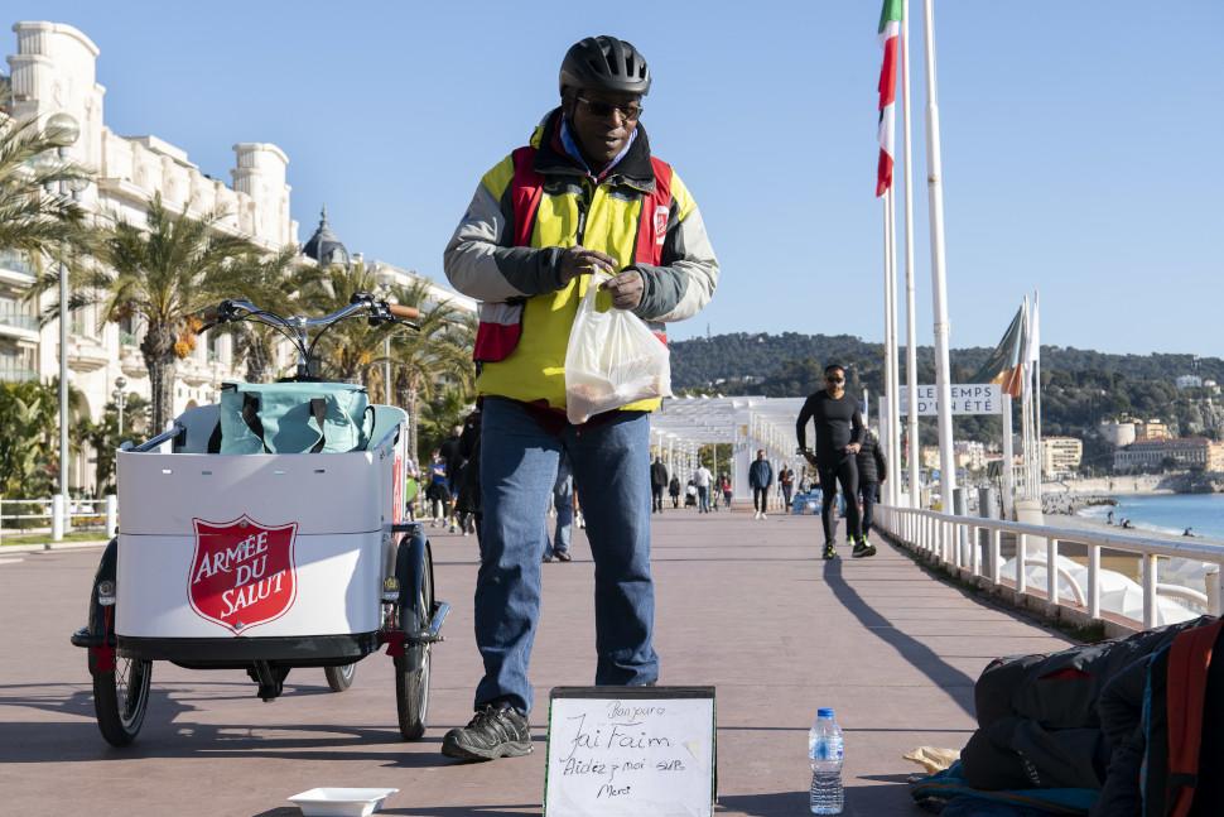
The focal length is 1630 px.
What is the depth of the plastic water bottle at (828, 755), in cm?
440.6
